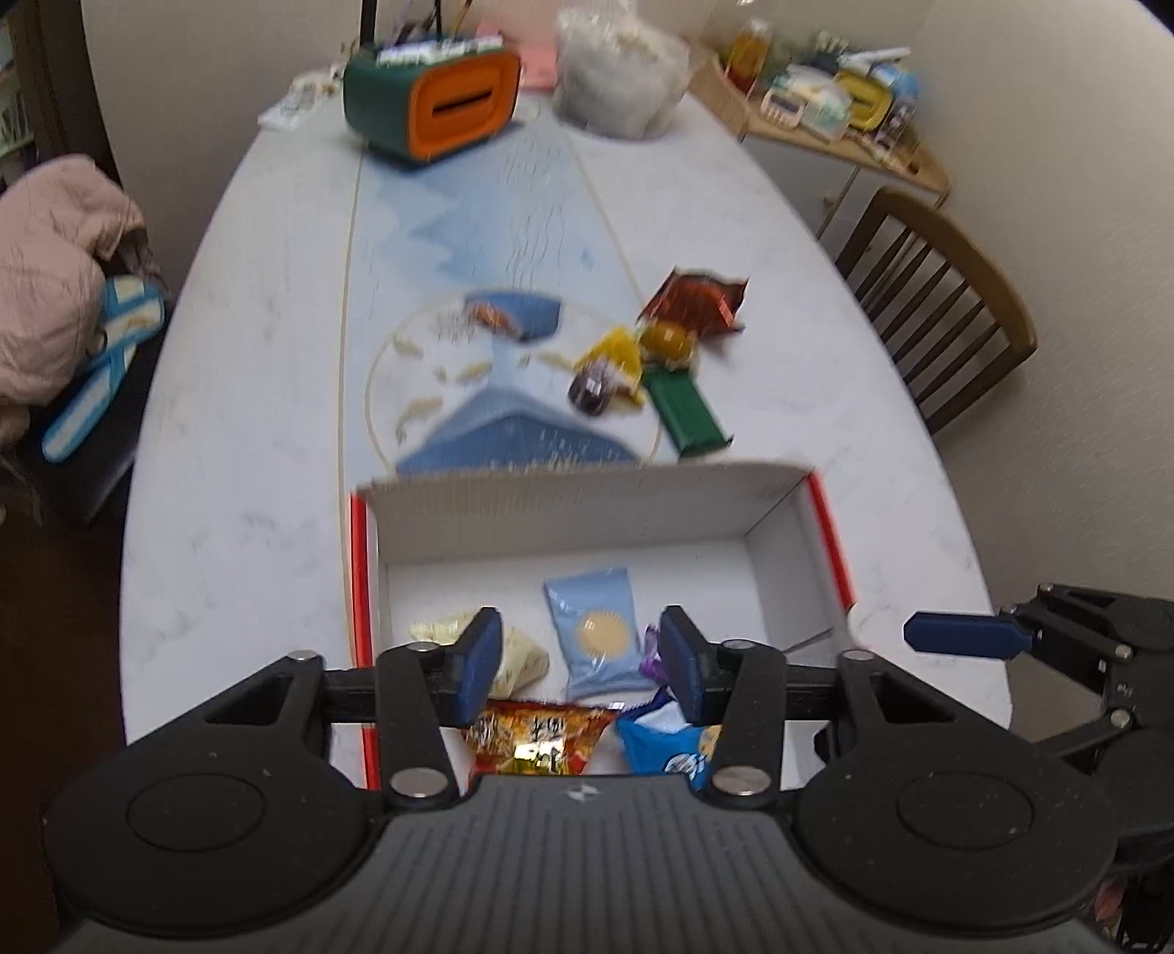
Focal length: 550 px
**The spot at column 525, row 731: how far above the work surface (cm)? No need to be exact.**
6

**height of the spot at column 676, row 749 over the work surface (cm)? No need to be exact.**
6

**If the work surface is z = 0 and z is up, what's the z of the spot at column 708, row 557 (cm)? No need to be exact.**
0

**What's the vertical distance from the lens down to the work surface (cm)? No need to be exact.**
37

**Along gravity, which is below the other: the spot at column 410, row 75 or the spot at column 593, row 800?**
spot at column 410, row 75

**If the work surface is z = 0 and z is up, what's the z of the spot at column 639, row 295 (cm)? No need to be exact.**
0

